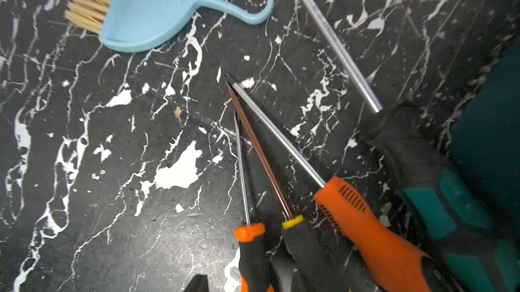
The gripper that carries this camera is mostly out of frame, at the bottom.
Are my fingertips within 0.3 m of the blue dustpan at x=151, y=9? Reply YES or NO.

YES

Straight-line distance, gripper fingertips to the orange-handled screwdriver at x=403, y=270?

0.075 m

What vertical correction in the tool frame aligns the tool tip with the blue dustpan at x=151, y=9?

up: 0.119 m

